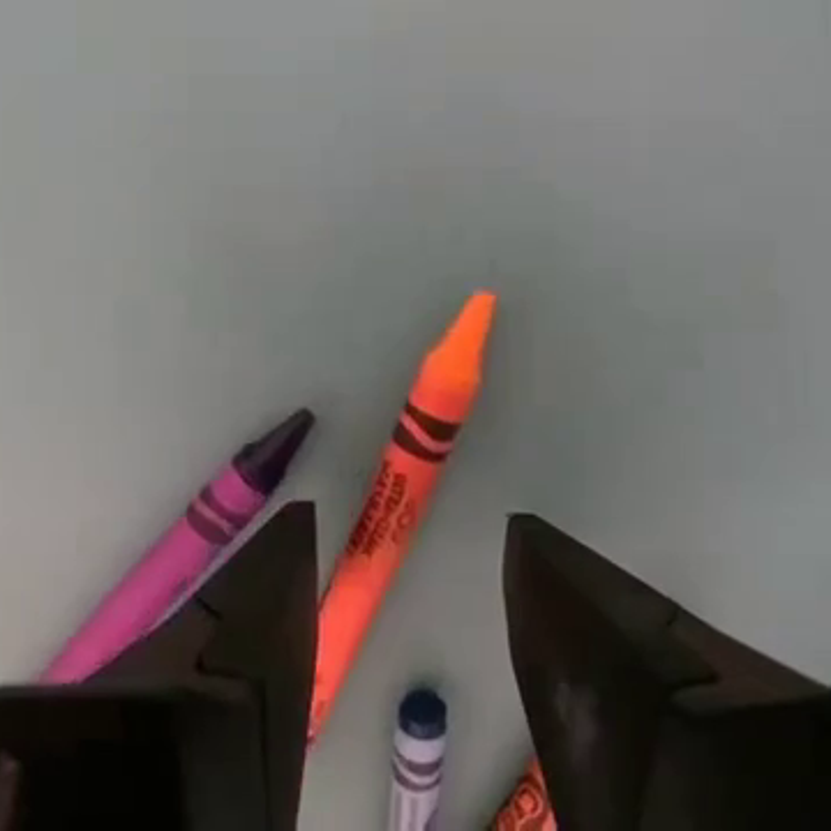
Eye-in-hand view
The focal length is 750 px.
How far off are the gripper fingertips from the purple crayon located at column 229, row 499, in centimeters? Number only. 2.8
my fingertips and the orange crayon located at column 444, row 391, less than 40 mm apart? yes
